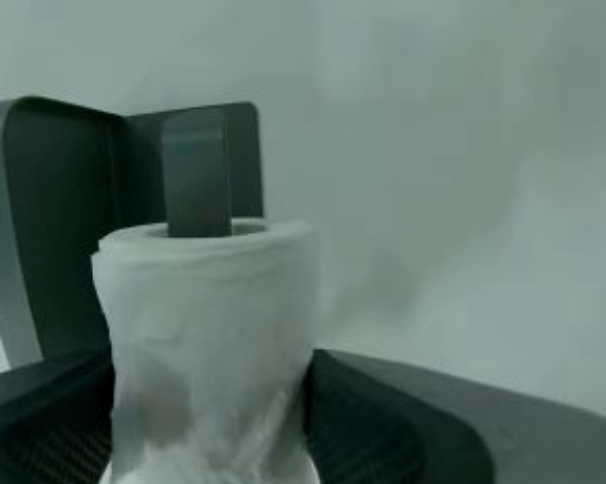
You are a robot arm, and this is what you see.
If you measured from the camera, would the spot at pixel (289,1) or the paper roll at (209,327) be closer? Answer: The paper roll at (209,327)
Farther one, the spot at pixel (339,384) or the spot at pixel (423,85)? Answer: The spot at pixel (423,85)
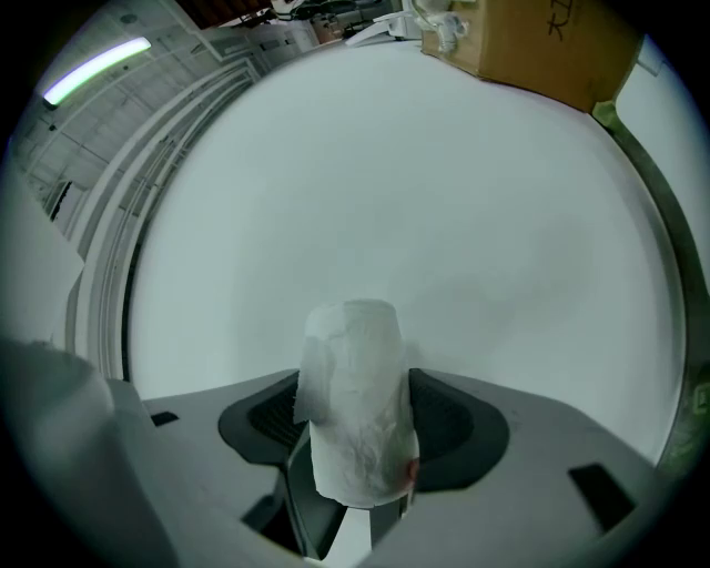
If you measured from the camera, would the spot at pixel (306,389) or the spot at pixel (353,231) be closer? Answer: The spot at pixel (306,389)
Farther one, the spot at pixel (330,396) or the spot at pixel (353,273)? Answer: The spot at pixel (353,273)
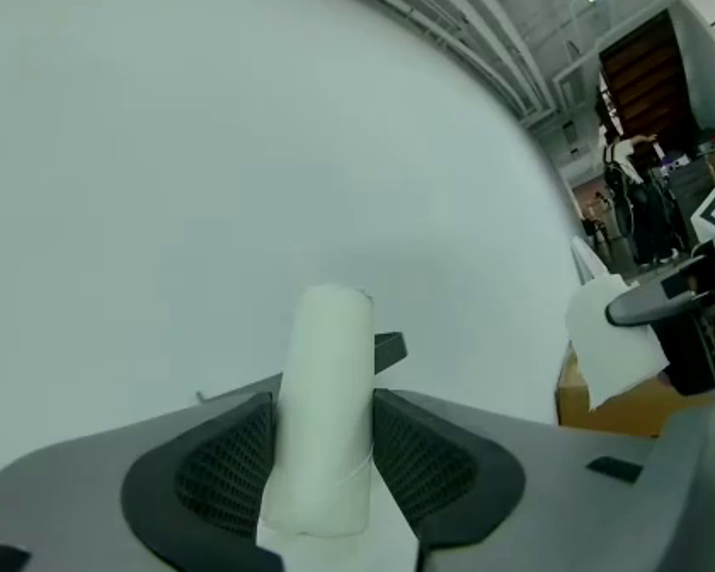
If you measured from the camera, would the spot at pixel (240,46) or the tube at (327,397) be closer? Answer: The tube at (327,397)
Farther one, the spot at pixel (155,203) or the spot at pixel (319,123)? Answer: The spot at pixel (319,123)
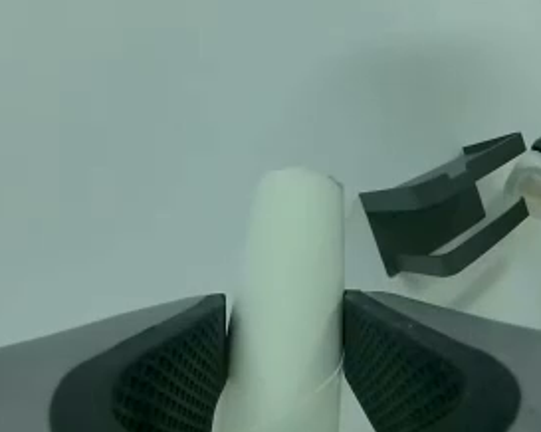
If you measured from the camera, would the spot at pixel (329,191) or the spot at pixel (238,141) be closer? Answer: The spot at pixel (329,191)
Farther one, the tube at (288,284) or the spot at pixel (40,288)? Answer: The spot at pixel (40,288)
